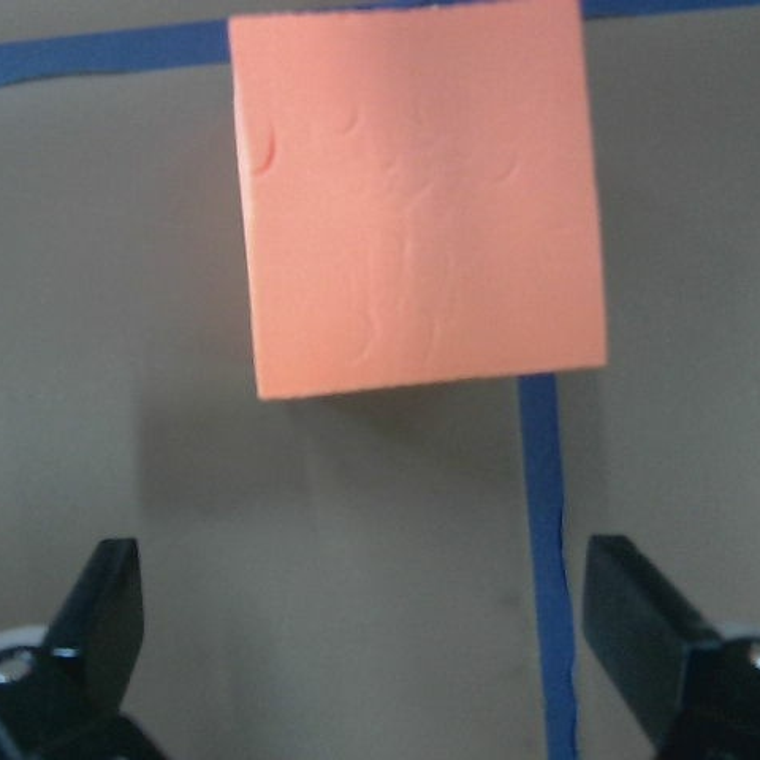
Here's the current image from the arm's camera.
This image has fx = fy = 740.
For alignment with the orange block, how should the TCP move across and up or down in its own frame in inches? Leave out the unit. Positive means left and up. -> [-0.3, 2.9]
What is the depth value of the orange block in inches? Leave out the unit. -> 5.0
